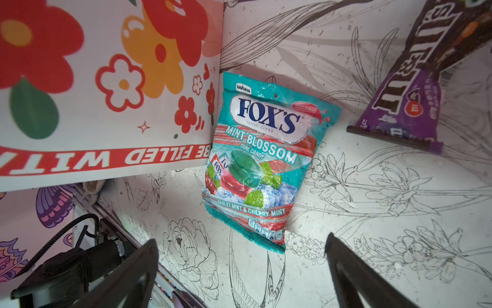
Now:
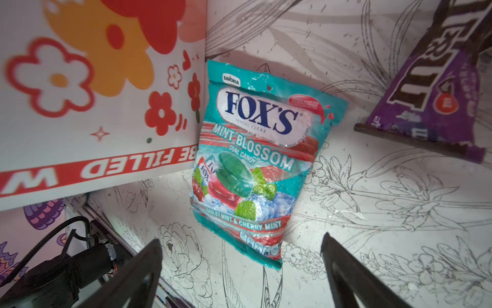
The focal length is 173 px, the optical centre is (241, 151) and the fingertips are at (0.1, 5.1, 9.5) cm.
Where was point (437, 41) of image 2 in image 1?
[406, 62]
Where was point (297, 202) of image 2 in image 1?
[299, 194]
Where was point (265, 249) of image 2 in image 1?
[271, 234]
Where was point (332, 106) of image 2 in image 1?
[328, 111]
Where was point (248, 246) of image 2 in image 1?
[255, 233]
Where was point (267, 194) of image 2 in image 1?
[274, 184]
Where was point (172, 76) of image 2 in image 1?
[195, 84]
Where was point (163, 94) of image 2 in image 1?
[188, 99]
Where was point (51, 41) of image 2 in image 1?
[123, 57]
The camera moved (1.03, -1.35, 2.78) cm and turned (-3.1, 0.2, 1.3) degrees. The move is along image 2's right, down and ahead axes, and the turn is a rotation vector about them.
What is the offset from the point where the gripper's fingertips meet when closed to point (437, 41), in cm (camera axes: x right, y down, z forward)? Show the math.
In image 1: (406, 62)
Lens distortion: small
Without the rotation = (406, 62) rotated by (3.1, -0.2, -1.3) degrees = (408, 46)
Shift in x = 408 - 437 = -29 px
Pixels from centre = 408 - 241 = 167 px
Depth = (focal length * move right - pixels from centre * move ahead) / shift = (173 * 1.03 - 167 * 2.78) / (-29) = (178.19 - 464.26) / (-29) = -286.07 / (-29) = 9.9 cm
Right of the camera ~ 11.2 cm
Down from the camera ~ -5.8 cm
Offset = (right, down, depth) - fingertips = (11.2, -5.8, 9.9) - (0.1, 5.1, 9.5) = (11.1, -10.9, 0.4) cm
Between the fingers? no
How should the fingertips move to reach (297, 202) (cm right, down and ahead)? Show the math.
In image 1: (299, 194)
Lens distortion: small
Without the rotation = (299, 194) rotated by (3.1, -0.2, -1.3) degrees = (299, 183)
Shift in y = 183 - 202 = -19 px
Pixels from centre = 183 - 151 = 32 px
Depth = (focal length * move down - pixels from centre * move ahead) / shift = (173 * (-1.35) - 32 * 2.78) / (-19) = (-233.55 - 88.96) / (-19) = -322.51 / (-19) = 17.0 cm
Right of the camera ~ 5.5 cm
Down from the camera ~ 4.7 cm
Offset = (right, down, depth) - fingertips = (5.5, 4.7, 17.0) - (0.1, 5.1, 9.5) = (5.4, -0.4, 7.5) cm
Between the fingers? no
